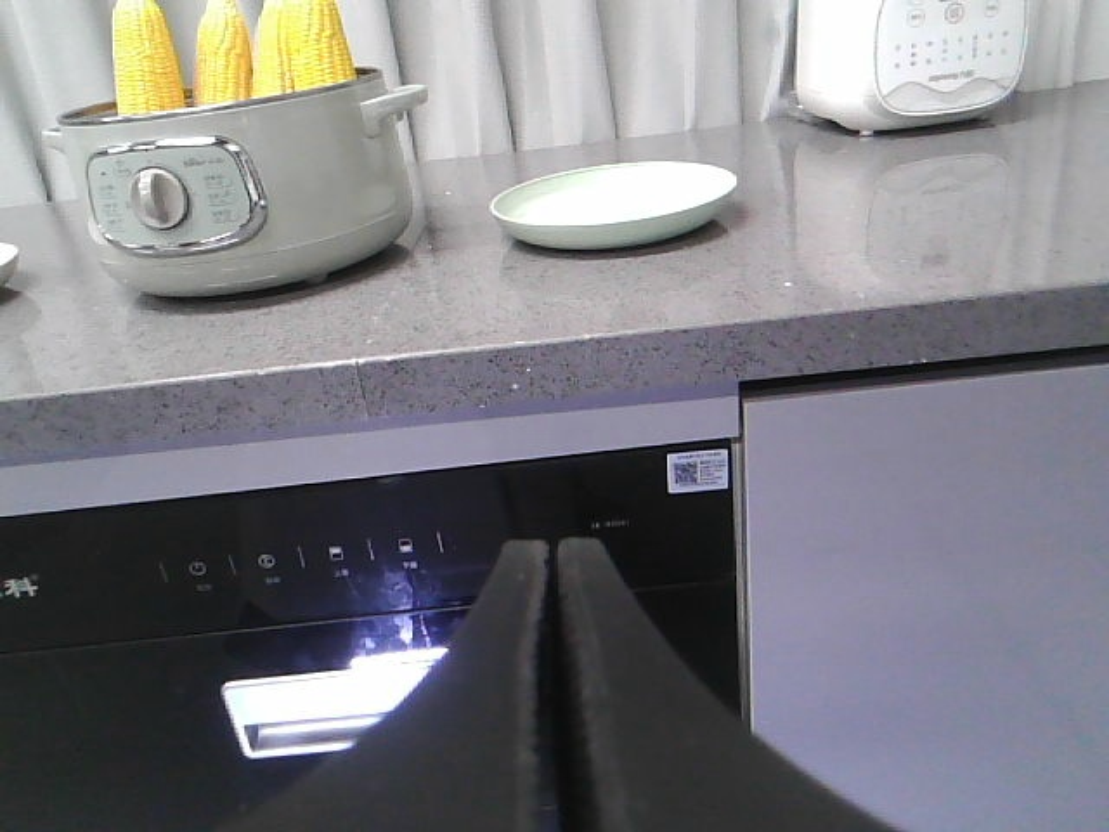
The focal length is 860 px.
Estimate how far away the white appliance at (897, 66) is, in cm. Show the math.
True size: about 22.5 cm
Edges: (796, 66), (1021, 66)
Size in the image = 1021 - 796 = 225 px
Distance = focal length * true size / size in the image = 860 * 22.5 / 225 = 86.0 cm
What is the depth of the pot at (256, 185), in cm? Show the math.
True size: about 22.4 cm
Edges: (86, 209), (404, 165)
Size in the image = sqrt((404 - 86)^2 + (209 - 165)^2) = 321 px
Distance = focal length * true size / size in the image = 860 * 22.4 / 321 = 60.0 cm
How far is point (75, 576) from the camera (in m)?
0.58
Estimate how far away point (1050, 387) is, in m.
0.52
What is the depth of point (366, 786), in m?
0.06
